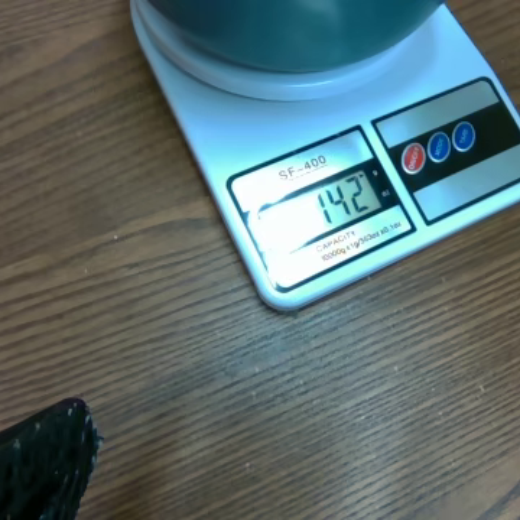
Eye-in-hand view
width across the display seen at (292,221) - 2.0 centimeters
